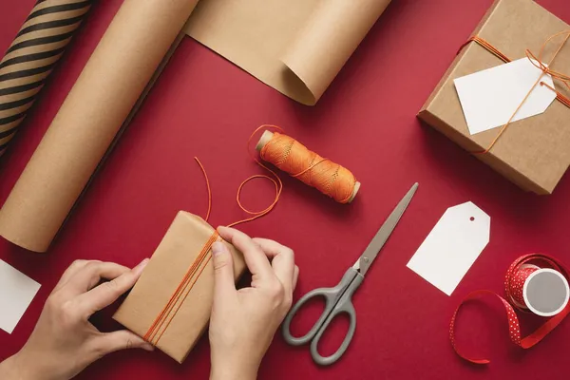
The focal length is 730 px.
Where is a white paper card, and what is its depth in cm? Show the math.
Location: (503, 94)
Opposite edges: (461, 104), (552, 82)
Size in the image = √((552 − 461)² + (104 − 82)²) = 94 px
Physical size ≈ 9.4 cm
Distance = focal length × physical size / size in the image = 730 × 9.4 / 94 = 73.0 cm
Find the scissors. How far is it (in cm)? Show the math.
Location: (343, 292)
Opposite edges: (311, 354), (415, 183)
Size in the image = √((415 − 311)² + (354 − 183)²) = 200 px
Physical size ≈ 21.0 cm
Distance = focal length × physical size / size in the image = 730 × 21.0 / 200 = 76.7 cm
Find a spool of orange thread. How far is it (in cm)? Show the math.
Location: (308, 166)
Opposite edges: (259, 139), (356, 193)
Size in the image = √((356 − 259)² + (193 − 139)²) = 111 px
Physical size ≈ 11.4 cm
Distance = focal length × physical size / size in the image = 730 × 11.4 / 111 = 75.0 cm
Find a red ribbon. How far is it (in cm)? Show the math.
Location: (513, 305)
Opposite edges: (461, 357), (561, 264)
Size in the image = √((561 − 461)² + (357 − 264)²) = 137 px
Physical size ≈ 14.7 cm
Distance = focal length × physical size / size in the image = 730 × 14.7 / 137 = 78.3 cm
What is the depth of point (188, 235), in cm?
72.0
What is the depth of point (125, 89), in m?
0.721
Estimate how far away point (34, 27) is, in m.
0.725
